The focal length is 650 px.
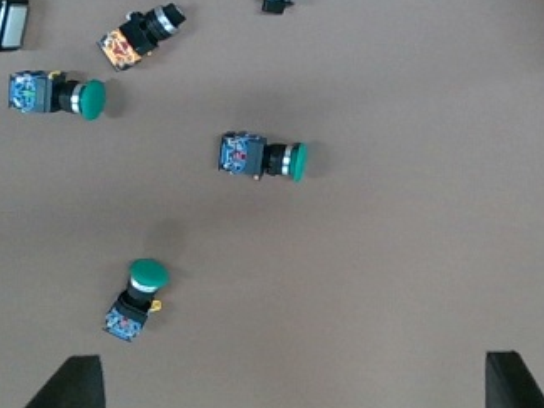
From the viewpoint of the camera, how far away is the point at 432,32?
578mm

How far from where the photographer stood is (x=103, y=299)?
27.42 inches

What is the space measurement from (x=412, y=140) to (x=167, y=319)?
311mm

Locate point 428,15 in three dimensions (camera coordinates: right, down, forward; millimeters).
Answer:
(144, -173, 574)

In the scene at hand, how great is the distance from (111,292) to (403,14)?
403mm

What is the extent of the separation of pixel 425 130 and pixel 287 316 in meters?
0.237

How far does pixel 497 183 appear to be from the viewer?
0.619 meters

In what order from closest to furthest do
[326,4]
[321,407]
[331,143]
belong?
[326,4]
[331,143]
[321,407]

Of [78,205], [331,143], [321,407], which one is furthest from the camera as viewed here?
[321,407]

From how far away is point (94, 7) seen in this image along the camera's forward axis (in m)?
0.601

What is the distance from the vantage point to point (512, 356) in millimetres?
141

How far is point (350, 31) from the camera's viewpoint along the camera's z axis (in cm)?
58.5

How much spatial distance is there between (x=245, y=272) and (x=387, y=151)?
0.188 meters

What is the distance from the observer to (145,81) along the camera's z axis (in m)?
0.619

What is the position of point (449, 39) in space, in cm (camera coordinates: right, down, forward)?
(16.4, -15.2, 57.9)

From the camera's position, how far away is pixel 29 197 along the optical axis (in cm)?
66.8

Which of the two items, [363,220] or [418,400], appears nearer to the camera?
[363,220]

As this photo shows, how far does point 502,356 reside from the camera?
143 millimetres

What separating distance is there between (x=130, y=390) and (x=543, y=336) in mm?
436

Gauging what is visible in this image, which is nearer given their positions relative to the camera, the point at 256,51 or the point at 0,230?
the point at 256,51

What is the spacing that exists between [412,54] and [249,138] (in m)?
0.170

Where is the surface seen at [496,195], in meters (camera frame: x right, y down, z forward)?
(0.220, -0.008, 0.623)
